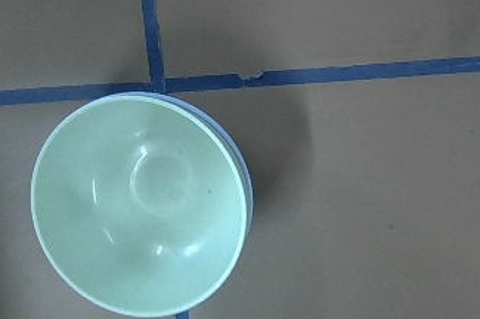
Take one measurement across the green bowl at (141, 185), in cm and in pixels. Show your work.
Physical size ~ 13.7 cm
Edge pixels: (31, 205), (251, 205)
Size in pixels = 251 - 31 = 220 px
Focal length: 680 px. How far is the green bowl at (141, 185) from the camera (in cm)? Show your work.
Distance = focal length * physical size / size in pixels = 680 * 13.7 / 220 = 42.3 cm
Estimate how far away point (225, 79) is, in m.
0.46
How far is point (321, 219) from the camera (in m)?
0.48
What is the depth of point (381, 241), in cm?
47.8
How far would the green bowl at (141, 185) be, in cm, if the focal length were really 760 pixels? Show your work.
Distance = focal length * physical size / size in pixels = 760 * 13.7 / 220 = 47.3 cm
